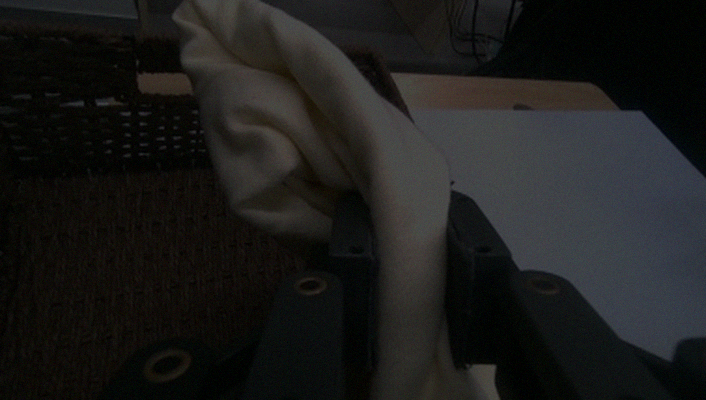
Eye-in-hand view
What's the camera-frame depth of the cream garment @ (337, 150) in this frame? 98 millimetres.
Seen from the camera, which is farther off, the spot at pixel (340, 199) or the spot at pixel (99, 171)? The spot at pixel (99, 171).
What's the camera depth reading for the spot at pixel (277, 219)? 107 millimetres.
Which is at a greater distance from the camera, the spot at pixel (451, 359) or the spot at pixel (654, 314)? The spot at pixel (654, 314).
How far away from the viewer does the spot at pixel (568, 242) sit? 435 millimetres.
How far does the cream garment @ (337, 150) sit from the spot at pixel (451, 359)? 53 millimetres.
